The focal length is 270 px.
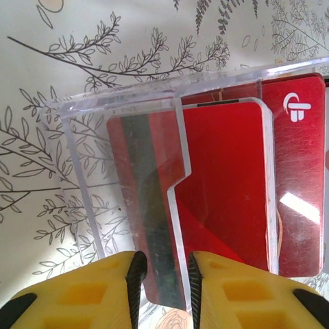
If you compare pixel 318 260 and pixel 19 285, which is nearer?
pixel 19 285

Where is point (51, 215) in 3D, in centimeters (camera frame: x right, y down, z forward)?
(-4.0, 1.8, 9.4)

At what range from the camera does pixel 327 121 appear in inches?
4.28

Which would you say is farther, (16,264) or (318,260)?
(318,260)

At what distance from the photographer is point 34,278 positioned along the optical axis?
9.2 centimetres

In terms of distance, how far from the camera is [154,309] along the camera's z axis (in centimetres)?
13.7

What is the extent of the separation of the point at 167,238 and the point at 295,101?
0.220 ft

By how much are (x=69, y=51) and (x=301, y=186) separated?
103 mm

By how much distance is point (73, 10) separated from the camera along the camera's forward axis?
92 millimetres

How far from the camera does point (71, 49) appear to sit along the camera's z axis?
9.3 centimetres

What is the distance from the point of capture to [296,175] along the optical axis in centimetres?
10.9

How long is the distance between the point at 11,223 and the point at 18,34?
0.196 ft

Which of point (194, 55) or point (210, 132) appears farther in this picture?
point (194, 55)

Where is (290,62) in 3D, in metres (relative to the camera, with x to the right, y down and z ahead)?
(0.102, -0.083, 0.216)

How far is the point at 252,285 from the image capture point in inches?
2.72

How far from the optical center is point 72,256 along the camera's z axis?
0.102 metres

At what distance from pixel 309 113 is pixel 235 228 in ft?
0.167
